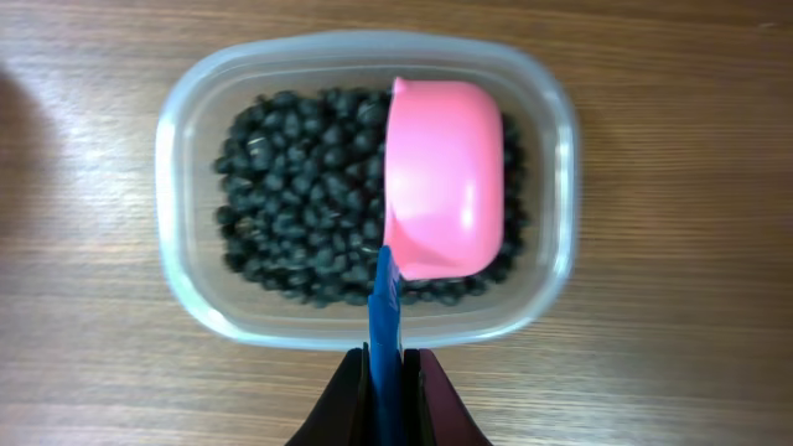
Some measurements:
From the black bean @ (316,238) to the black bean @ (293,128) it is 47 mm.
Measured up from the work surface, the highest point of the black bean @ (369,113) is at 52 mm.
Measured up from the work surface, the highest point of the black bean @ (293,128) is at 53 mm.
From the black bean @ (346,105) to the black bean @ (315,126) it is 16 mm.
